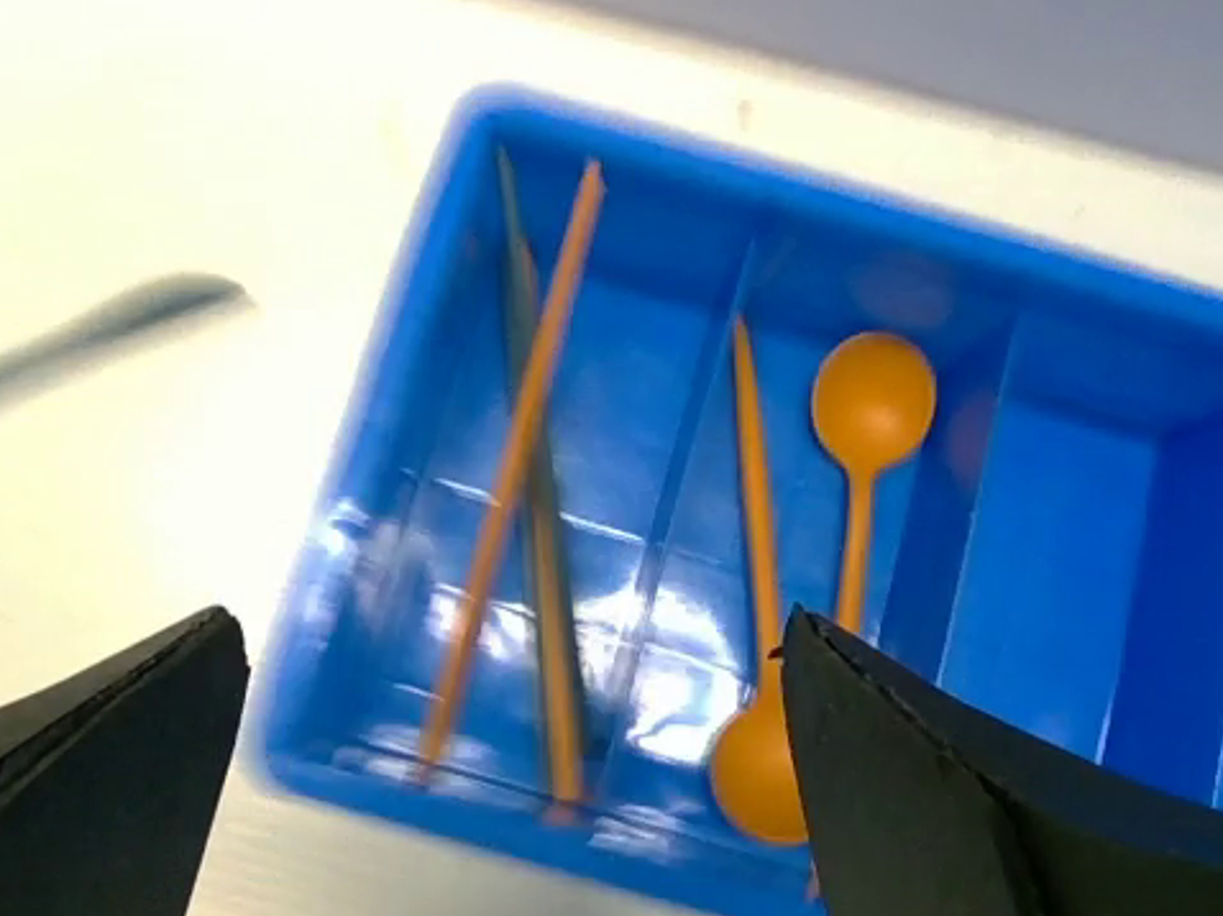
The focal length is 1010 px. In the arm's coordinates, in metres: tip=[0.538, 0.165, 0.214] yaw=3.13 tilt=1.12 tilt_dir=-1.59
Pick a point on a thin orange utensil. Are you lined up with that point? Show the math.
Thin orange utensil: pixel (579, 239)
Where the gripper would land, going straight down: (526, 705)
Gap right in the image: about 0.014 m
Gap up in the image: about 0.128 m
Image right, in the arm's axes = (cos(yaw), sin(yaw)) = (cos(3.13), sin(3.13)) = (-1.000, 0.012)
Image up, in the arm's axes = (-sin(yaw), cos(yaw)) = (-0.012, -1.000)
Move = gap right * image right + gap up * image up = 0.014 * (-1.000, 0.012) + 0.128 * (-0.012, -1.000) = (-0.016, -0.128) m
Goal = tip + move = (0.538, 0.165) + (-0.016, -0.128) = (0.522, 0.037) m
Distance to move = sqrt((-0.016)^2 + (-0.128)^2) = 0.129 m
Lined up (within 0.02 m)? 0.129 >= 0.02, so no
